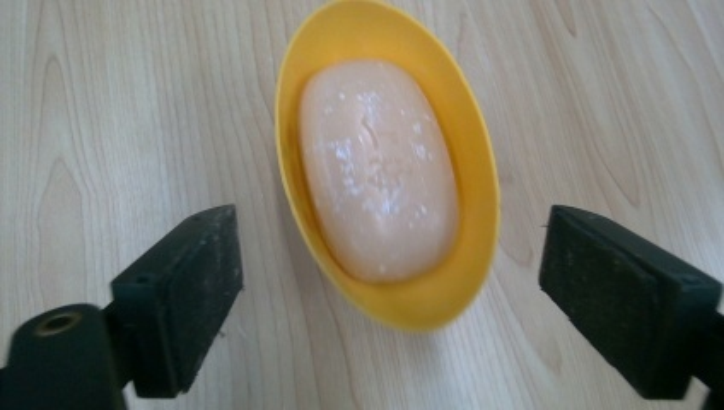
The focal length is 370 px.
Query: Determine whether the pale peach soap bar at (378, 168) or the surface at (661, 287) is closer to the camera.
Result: The closer one is the surface at (661, 287).
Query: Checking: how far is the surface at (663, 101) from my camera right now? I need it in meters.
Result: About 0.199 m from the camera.
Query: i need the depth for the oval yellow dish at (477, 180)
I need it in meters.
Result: Its depth is about 0.137 m.
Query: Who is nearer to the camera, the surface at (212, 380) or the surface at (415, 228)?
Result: That would be the surface at (415, 228).
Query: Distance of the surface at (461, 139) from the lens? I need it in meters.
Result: I'd estimate 0.143 m.
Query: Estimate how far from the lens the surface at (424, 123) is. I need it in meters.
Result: Its depth is about 0.141 m.
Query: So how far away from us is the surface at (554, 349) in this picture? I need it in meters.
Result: 0.174 m.
